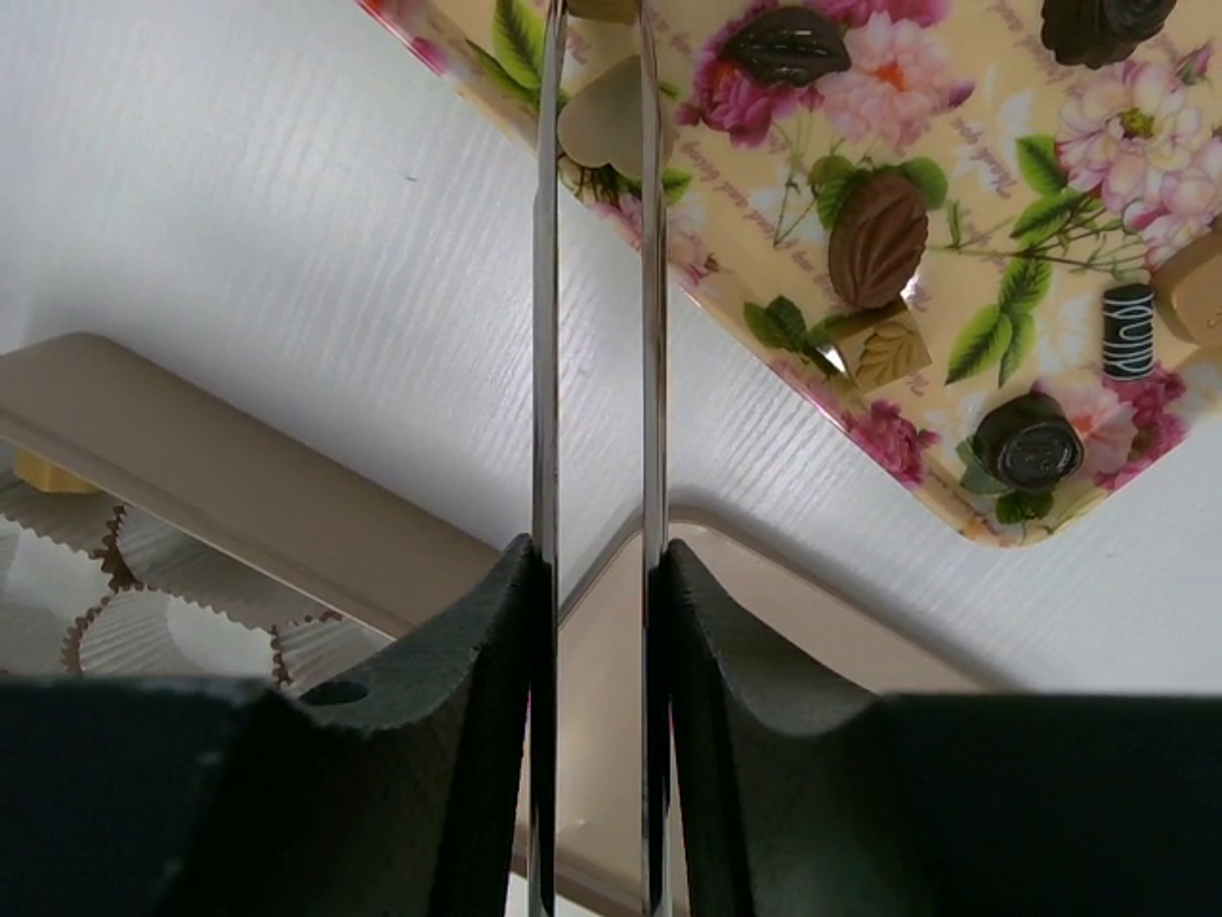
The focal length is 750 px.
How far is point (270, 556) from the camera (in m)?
0.206
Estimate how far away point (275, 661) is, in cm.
25.0
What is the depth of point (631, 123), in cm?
18.8
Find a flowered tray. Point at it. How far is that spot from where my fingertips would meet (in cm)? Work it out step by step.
Where the fingertips would meet: at (600, 548), depth ≈ 14.9 cm
Flowered tray: at (1066, 180), depth ≈ 19.5 cm
Ahead = object depth - fingertip depth = 19.5 - 14.9 = 4.6 cm
Right of the fingertips ≈ 12.2 cm
Down from the fingertips ≈ -9.1 cm
Total distance = sqrt(ahead^2 + right^2 + down^2) = sqrt(4.6^2 + 12.2^2 + (-9.1)^2) = 15.9 cm
